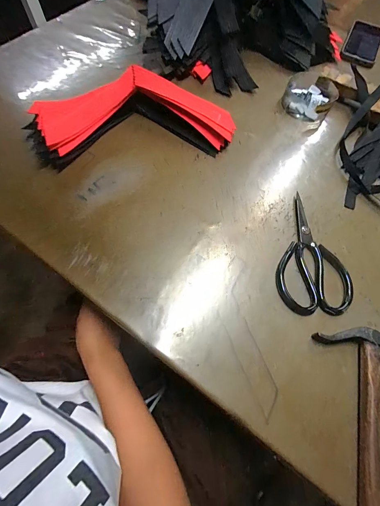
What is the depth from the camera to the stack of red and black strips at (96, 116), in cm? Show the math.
Edges: (24, 128), (225, 110)
True size parallel to the image plane ≈ 34.8 cm
Apparent size = √((225 − 24)² + (128 − 110)²) = 202 px
Focal length ≈ 270 px
Distance from the camera = focal length × true size ÷ apparent size = 270 × 34.8 ÷ 202 = 46.5 cm
